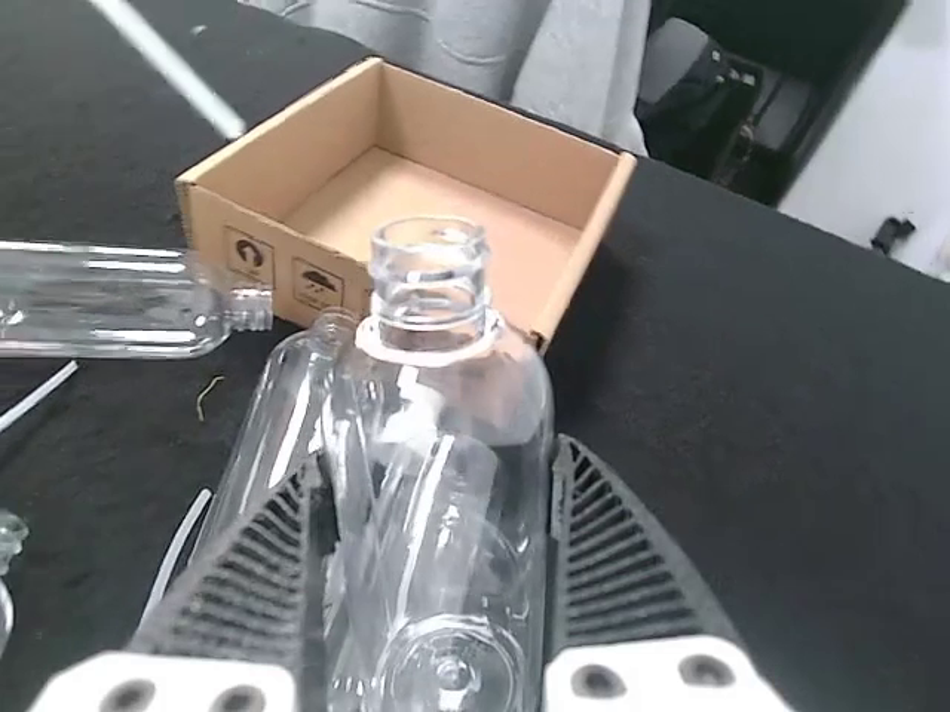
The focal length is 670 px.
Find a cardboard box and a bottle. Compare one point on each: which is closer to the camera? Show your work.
Cardboard box: at (383, 144), depth ~ 39.0 cm
Bottle: at (74, 300), depth ~ 25.0 cm
Comparison: 25.0 < 39.0
Closer: bottle
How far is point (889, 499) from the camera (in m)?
0.281
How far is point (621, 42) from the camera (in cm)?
55.7
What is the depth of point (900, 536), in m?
0.270
